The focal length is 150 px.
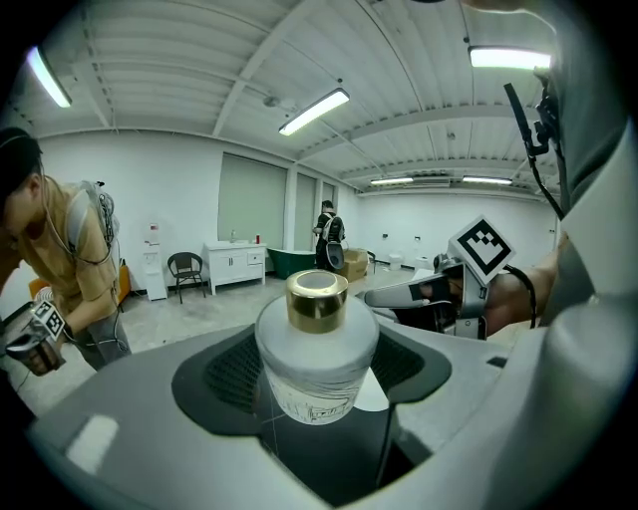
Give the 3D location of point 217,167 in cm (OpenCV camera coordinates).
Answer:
(-179.4, -153.3, 219.0)

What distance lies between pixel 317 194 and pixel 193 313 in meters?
3.831

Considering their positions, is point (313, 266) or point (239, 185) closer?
point (239, 185)

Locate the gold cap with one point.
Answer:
[317, 311]

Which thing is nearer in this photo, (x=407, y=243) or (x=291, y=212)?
(x=291, y=212)

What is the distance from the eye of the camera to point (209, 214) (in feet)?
7.405

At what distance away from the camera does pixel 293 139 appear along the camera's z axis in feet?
8.321

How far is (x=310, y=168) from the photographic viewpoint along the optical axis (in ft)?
12.232

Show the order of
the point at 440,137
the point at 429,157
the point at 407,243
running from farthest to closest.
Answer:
1. the point at 407,243
2. the point at 429,157
3. the point at 440,137

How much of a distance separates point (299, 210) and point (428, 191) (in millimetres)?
3807

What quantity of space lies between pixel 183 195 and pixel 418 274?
3.837 metres

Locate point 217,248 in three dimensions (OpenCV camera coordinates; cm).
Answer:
(-151.7, -7.2, 203.5)

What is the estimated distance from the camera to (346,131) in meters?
2.215

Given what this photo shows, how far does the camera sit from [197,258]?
2038 millimetres

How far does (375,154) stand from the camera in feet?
9.557

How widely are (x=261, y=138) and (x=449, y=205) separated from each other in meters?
5.235

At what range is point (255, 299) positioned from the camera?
2.154 meters

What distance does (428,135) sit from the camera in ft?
6.073
